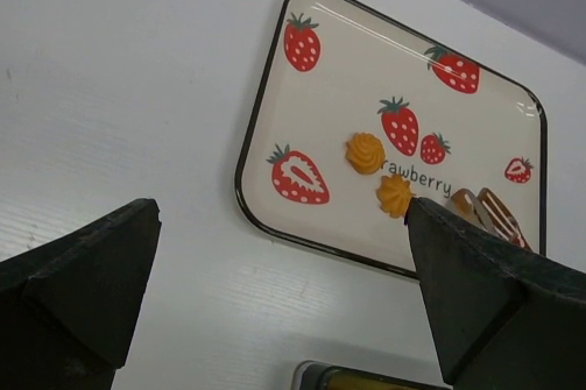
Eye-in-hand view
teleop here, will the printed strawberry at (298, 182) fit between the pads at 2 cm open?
nope

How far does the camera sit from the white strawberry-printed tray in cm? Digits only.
50.2

